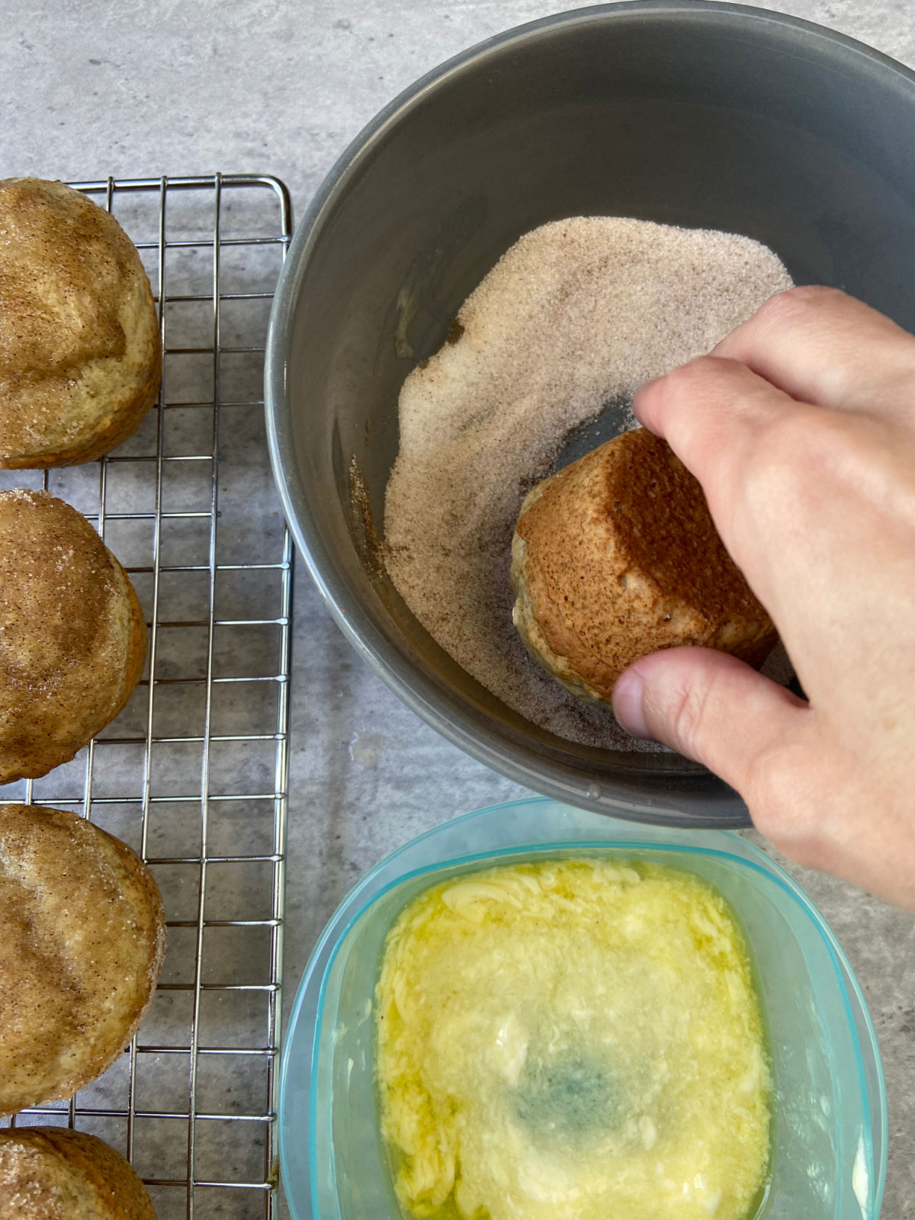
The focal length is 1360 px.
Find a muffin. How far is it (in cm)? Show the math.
Location: (626, 567)
Endpoints: (531, 492), (758, 665)
Apparent size = sqrt((758 - 531)**2 + (665 - 492)**2) = 285 px
Actual size ~ 6.2 cm
Depth = focal length * actual size / apparent size = 1360 * 6.2 / 285 = 29.6 cm
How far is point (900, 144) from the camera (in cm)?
30.7
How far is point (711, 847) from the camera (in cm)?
35.2
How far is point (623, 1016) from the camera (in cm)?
34.9
